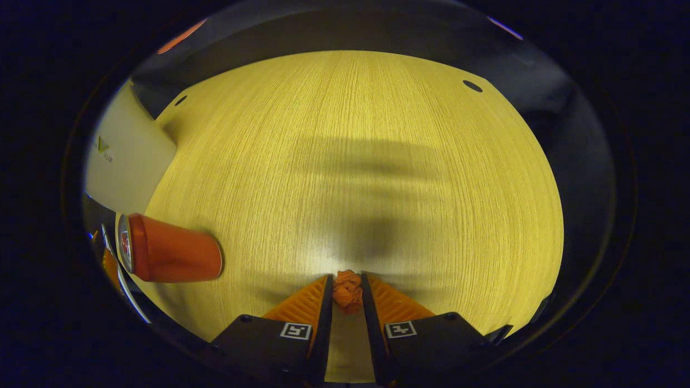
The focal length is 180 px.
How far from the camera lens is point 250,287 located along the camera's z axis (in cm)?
12.4

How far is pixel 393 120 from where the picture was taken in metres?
0.186

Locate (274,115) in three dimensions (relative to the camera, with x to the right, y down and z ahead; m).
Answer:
(-0.090, -0.114, 0.194)

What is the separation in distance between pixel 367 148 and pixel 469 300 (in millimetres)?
206

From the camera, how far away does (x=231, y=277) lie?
0.126 m

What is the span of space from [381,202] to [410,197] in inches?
1.10

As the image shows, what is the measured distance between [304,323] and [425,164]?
18.0 centimetres

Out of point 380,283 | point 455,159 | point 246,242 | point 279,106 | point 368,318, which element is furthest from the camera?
point 279,106

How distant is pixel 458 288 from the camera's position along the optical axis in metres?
0.118

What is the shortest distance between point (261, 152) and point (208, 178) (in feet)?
0.258

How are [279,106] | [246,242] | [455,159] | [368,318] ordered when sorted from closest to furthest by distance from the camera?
[368,318]
[246,242]
[455,159]
[279,106]

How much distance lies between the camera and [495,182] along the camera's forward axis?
0.157 metres

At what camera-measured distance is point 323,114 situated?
0.627ft

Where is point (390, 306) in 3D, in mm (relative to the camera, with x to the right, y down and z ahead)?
(28, 78, 86)

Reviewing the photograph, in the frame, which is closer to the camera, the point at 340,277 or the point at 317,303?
the point at 317,303

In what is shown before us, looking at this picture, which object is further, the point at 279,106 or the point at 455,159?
the point at 279,106

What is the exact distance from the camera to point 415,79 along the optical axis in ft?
0.757

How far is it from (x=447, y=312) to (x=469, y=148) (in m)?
0.209

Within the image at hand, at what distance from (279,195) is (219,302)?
0.486 feet

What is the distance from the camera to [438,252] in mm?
133

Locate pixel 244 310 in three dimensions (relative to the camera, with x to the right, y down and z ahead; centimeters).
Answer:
(-9.8, 12.6, 11.4)

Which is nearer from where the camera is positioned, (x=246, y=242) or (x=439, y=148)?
(x=246, y=242)

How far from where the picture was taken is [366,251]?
0.136 m
